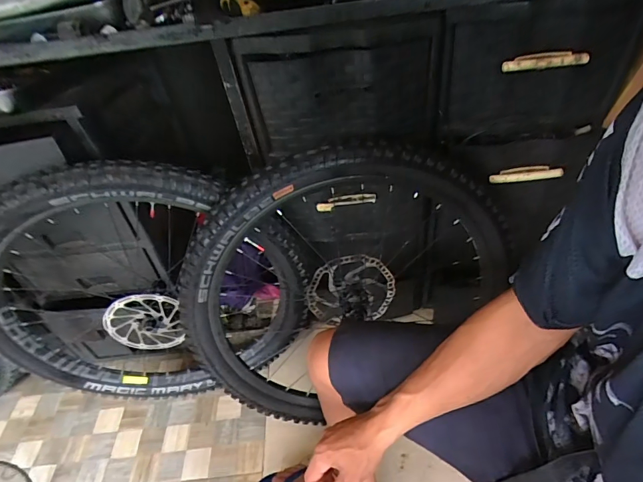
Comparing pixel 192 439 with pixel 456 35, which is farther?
pixel 192 439

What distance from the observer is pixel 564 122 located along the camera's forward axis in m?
0.723

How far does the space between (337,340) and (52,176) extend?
0.540m

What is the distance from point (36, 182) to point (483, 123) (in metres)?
0.784

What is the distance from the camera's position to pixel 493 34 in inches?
24.53

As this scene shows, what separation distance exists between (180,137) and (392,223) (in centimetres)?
70.1

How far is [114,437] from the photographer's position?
1076mm

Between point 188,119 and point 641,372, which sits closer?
point 641,372

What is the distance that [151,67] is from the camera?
93.9cm

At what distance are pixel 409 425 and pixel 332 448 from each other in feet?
0.348

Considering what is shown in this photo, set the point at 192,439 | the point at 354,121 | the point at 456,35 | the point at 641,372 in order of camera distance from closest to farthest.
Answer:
the point at 641,372 < the point at 456,35 < the point at 354,121 < the point at 192,439

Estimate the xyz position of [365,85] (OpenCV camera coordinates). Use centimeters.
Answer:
(7.7, -26.7, 67.7)

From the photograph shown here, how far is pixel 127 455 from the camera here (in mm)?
1042

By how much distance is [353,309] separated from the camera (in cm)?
81.5

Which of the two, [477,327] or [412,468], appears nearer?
[477,327]

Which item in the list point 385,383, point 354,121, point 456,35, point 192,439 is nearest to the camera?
point 385,383

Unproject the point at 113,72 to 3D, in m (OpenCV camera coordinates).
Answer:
(-0.467, -0.380, 0.923)

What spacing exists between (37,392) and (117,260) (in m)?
0.594

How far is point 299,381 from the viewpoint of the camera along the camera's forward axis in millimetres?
953

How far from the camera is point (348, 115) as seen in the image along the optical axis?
2.344 ft

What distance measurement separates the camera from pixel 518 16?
604 mm

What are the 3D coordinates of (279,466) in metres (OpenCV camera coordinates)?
(-0.099, 0.550, 0.974)

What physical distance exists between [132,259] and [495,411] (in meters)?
0.826
